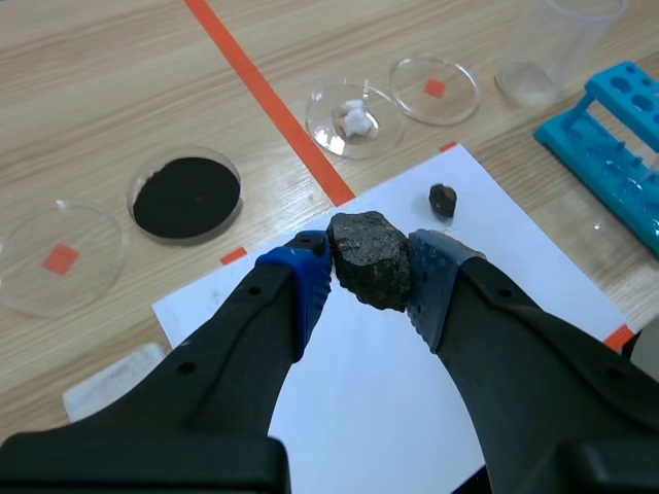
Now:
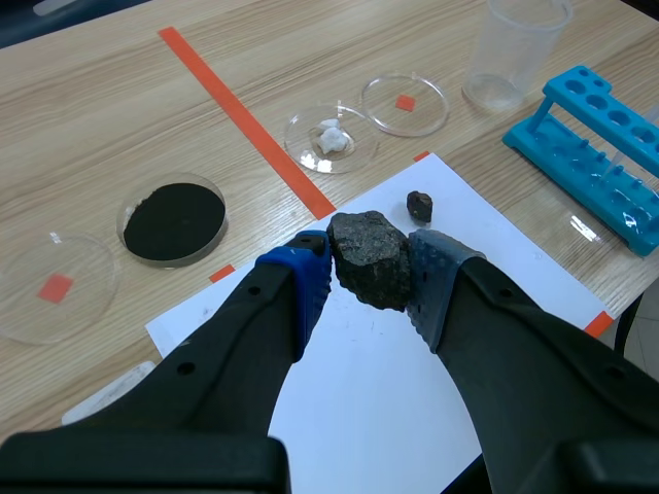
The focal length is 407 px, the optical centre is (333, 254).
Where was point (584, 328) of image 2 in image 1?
[600, 339]
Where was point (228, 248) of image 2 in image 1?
[241, 229]
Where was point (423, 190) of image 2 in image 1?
[448, 184]
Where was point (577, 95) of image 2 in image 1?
[621, 94]
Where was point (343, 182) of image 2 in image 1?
[364, 168]
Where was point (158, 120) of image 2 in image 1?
[173, 88]
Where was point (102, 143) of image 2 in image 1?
[114, 108]
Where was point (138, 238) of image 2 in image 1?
[148, 212]
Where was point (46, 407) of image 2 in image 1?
[47, 382]
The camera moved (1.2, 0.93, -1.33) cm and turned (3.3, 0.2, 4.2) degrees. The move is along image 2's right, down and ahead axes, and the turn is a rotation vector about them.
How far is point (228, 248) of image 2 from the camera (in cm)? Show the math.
Match in image 1: (241, 229)
Lens distortion: small
Without the rotation = (241, 229) rotated by (-3.3, -0.2, -4.2) degrees = (239, 259)
Disparity in x = 239 - 228 = 11 px
Pixels from centre = 239 - 333 = -94 px
Depth = (focal length * move right - pixels from centre * move ahead) / disparity = (407 * 1.2 - (-94) * (-1.33)) / 11 = (488.4 - 125.02) / 11 = 363.38 / 11 = 33.0 cm
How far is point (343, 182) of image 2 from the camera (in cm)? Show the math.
Match in image 1: (364, 168)
Lens distortion: small
Without the rotation = (364, 168) rotated by (-3.3, -0.2, -4.2) degrees = (357, 190)
Disparity in x = 357 - 343 = 14 px
Pixels from centre = 357 - 333 = 24 px
Depth = (focal length * move right - pixels from centre * move ahead) / disparity = (407 * 1.2 - 24 * (-1.33)) / 14 = (488.4 - (-31.92)) / 14 = 520.32 / 14 = 37.2 cm
